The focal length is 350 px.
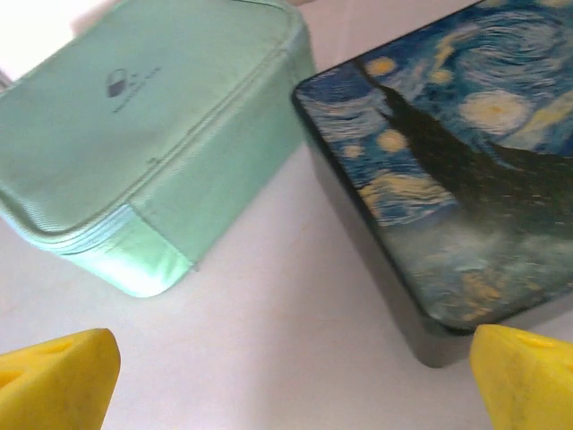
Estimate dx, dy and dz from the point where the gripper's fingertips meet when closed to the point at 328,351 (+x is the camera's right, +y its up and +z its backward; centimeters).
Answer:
(2.4, -5.1, -12.6)

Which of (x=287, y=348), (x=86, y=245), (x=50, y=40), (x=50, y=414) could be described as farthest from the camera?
(x=50, y=40)

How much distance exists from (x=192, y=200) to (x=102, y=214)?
5.7 cm

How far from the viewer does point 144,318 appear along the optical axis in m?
0.264

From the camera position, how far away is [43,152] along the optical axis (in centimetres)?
25.7

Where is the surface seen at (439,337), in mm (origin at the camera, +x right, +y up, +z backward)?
(59, -47, -135)

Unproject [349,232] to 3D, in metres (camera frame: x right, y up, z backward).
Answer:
(0.044, -0.013, -0.249)

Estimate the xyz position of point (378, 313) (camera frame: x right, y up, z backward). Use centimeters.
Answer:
(5.8, -6.3, -22.4)

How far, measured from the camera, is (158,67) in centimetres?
28.3

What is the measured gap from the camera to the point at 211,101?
24.3cm

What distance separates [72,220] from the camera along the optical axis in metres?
0.207

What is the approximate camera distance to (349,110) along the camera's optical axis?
8.04 inches

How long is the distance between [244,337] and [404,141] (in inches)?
6.29

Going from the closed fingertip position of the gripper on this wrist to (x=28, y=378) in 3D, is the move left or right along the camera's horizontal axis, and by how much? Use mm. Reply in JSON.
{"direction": "left", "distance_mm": 51}

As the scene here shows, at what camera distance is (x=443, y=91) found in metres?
0.194

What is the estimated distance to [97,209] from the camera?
20.8cm

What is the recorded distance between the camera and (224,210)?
268 mm

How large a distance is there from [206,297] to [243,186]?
8.8 cm

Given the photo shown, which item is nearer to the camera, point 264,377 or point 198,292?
point 264,377

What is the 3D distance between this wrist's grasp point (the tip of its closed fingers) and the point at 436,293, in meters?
0.074

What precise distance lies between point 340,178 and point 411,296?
6.9cm

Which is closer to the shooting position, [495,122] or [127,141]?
[495,122]

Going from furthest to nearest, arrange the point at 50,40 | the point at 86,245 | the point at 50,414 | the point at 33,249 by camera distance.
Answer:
the point at 50,40 > the point at 33,249 > the point at 86,245 > the point at 50,414

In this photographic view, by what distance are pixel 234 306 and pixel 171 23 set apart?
25.3 centimetres

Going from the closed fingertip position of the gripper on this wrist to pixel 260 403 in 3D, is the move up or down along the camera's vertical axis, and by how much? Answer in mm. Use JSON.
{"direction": "down", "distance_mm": 80}

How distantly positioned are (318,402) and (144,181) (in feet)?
0.551

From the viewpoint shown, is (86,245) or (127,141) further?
(127,141)
